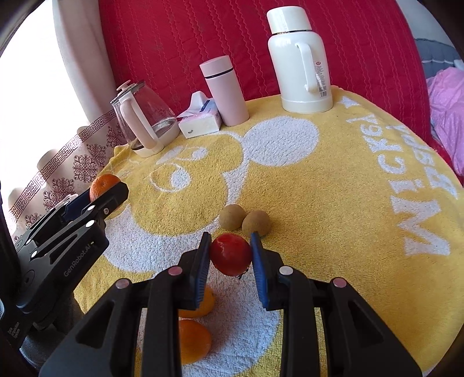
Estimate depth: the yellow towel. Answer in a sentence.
Its depth is about 6.0 inches.
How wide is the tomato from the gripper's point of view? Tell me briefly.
Approximately 1.1 inches.
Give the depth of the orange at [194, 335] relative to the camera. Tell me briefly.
Looks like 3.8 inches.
